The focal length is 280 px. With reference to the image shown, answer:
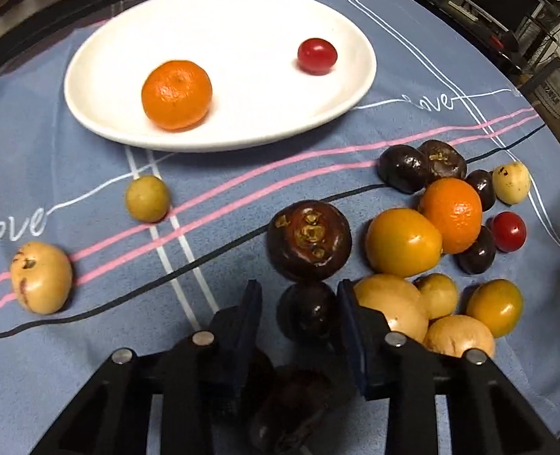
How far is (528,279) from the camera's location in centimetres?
15.5

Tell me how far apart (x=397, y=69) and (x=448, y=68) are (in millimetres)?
92

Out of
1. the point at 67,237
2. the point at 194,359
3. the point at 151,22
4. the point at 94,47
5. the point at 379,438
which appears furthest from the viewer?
the point at 151,22

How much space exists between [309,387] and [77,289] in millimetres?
131

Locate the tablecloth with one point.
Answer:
[75,372]

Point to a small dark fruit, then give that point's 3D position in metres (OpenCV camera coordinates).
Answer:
(308, 311), at (0.012, 0.037, 0.117)

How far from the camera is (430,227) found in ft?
0.411

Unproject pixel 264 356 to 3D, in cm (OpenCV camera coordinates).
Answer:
(-0.7, 5.7, 11.1)

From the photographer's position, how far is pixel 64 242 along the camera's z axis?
0.423 ft

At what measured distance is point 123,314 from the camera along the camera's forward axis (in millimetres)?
122

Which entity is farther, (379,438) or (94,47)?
(94,47)

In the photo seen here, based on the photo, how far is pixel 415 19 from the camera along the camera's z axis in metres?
0.293

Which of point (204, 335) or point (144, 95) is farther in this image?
point (144, 95)

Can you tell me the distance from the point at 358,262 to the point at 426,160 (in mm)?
82

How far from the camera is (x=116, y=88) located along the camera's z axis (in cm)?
17.0

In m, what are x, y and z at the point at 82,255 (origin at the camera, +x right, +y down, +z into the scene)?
(-0.114, 0.017, 0.129)

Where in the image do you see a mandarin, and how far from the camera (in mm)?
(176, 95), 136 mm

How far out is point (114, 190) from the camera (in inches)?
5.79

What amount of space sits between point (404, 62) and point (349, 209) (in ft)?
0.672

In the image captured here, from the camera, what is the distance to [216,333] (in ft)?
0.280
